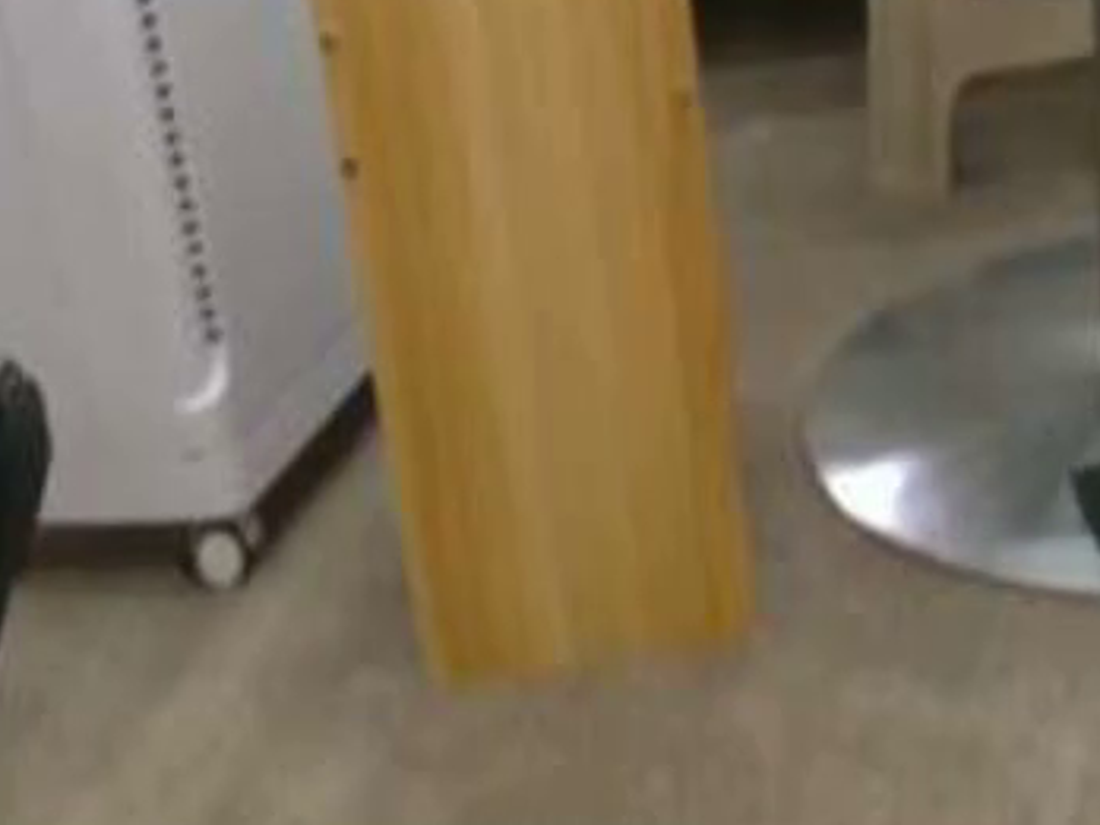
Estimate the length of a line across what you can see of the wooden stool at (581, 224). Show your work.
True size: about 22.5 cm
Opposite edges: (356, 252), (714, 209)
Apparent size = sqrt((714 - 356)^2 + (252 - 209)^2) = 361 px
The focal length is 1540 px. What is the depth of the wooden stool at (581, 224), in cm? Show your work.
Distance from the camera = focal length * true size / apparent size = 1540 * 22.5 / 361 = 96.0 cm
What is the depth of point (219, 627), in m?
1.181
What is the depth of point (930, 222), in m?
1.521
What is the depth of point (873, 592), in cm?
102.0
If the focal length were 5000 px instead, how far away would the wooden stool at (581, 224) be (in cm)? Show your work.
Distance from the camera = focal length * true size / apparent size = 5000 * 22.5 / 361 = 311.6 cm
